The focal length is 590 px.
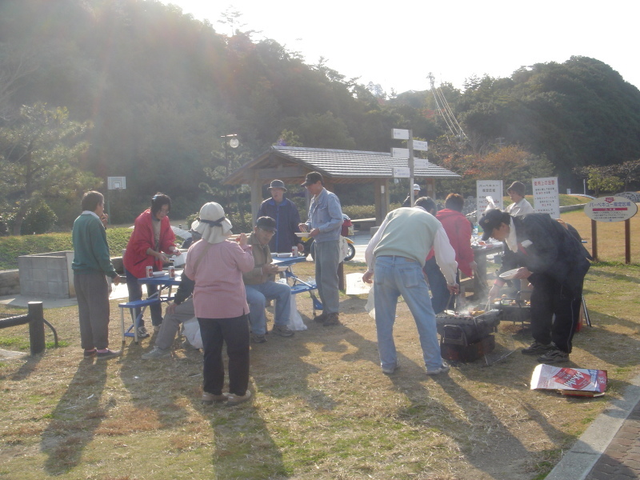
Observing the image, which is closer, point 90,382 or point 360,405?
point 360,405

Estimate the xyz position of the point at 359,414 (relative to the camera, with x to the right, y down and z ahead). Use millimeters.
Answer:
(287, 1267, 4309)

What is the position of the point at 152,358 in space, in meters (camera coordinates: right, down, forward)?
(-1.72, 1.21, 6.09)

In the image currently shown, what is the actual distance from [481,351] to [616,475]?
2.21 meters

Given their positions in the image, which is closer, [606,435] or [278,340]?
[606,435]

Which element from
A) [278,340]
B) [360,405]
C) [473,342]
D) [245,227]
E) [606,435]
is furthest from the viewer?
[245,227]

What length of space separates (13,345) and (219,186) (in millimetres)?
25555

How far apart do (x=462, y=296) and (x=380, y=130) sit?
4474 centimetres

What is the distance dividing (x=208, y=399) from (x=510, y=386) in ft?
8.00

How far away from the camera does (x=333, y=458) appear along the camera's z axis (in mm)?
3596

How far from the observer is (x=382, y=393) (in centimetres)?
476

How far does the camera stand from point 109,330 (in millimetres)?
7637

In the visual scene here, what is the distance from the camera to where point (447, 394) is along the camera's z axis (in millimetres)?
4684

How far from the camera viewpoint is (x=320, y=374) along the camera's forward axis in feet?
17.6

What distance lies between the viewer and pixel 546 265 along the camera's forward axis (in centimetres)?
521

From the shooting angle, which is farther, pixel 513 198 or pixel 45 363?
pixel 513 198

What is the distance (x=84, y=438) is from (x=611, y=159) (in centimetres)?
6470

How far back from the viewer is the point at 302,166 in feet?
54.4

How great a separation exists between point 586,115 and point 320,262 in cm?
6090

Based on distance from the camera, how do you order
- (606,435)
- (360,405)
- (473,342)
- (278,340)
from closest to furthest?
(606,435) < (360,405) < (473,342) < (278,340)

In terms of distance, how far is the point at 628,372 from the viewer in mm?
5094

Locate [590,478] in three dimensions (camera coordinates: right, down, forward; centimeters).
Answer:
(148, 131, 325)

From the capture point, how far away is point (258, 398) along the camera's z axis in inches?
189
